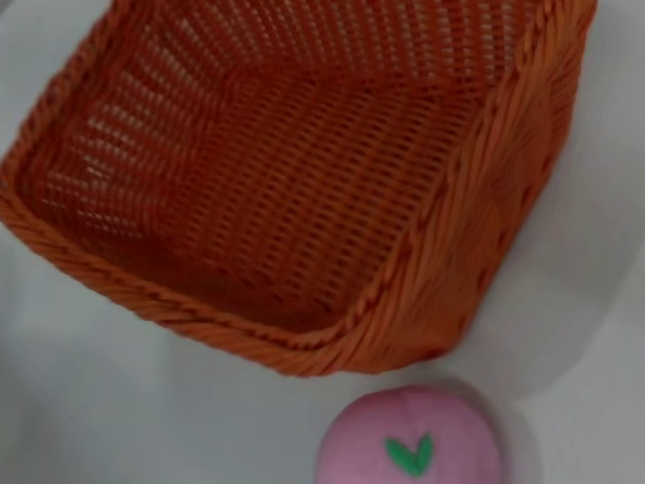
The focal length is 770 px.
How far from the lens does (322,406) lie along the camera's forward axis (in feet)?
1.152

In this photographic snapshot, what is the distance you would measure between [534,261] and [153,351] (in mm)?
218

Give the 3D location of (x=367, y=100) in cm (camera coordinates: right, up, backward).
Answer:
(2.5, 7.7, -42.5)

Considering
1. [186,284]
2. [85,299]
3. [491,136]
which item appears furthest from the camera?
[85,299]

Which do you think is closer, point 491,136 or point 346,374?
point 491,136

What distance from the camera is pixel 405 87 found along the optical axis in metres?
0.411

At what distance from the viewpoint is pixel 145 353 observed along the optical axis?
436mm

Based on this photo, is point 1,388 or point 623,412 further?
point 1,388

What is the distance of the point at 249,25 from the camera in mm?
463

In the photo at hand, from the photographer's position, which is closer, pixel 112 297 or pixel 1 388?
pixel 112 297

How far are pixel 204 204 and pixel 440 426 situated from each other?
22.8 cm

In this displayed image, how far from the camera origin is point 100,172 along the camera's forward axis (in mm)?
449

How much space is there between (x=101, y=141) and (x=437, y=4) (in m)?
0.206

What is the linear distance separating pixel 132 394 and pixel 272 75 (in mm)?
205

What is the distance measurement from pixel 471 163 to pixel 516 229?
0.287ft

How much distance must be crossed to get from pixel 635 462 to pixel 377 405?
0.091m

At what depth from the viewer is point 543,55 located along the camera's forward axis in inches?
10.10

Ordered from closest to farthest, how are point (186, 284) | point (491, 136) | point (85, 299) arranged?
1. point (491, 136)
2. point (186, 284)
3. point (85, 299)

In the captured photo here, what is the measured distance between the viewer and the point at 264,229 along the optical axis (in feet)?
1.362

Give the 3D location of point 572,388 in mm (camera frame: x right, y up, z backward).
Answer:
(94, -55, -291)

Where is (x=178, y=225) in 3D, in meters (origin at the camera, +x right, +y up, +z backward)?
(-0.083, 0.010, -0.454)

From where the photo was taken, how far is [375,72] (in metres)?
0.423

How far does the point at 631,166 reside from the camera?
32.5 centimetres
